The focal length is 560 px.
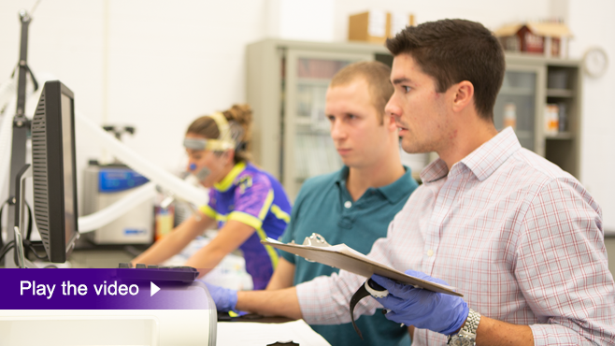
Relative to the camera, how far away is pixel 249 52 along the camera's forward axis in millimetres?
4016

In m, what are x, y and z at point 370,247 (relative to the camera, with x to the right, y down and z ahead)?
(0.18, 0.21, 1.59)

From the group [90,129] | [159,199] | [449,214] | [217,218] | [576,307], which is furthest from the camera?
[159,199]

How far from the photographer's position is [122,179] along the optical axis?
10.4 feet

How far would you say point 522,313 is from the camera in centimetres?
114

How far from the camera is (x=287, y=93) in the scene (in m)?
3.75

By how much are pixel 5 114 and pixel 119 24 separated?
250 cm

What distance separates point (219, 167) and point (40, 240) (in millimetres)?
1087

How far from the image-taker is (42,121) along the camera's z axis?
42.9 inches

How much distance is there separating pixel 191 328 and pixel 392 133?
3.41 ft

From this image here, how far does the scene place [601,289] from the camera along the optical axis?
103 cm

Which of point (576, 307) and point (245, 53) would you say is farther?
point (245, 53)

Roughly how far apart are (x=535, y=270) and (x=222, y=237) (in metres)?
1.25

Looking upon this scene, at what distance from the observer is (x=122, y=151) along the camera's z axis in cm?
193

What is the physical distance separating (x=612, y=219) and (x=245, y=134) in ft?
12.8

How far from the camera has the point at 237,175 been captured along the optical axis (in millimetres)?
2348

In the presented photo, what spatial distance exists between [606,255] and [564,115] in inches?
152

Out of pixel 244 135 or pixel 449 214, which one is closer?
pixel 449 214

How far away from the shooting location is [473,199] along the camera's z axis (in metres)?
1.23

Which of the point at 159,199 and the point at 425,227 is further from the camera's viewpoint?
the point at 159,199

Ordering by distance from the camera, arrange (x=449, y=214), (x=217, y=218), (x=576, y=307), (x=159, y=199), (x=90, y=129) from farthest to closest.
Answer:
(x=159, y=199) → (x=217, y=218) → (x=90, y=129) → (x=449, y=214) → (x=576, y=307)

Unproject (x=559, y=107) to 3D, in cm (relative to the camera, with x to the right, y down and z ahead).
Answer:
(207, -54, 457)

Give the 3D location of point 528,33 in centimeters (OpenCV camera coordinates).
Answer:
(173, -109, 436)
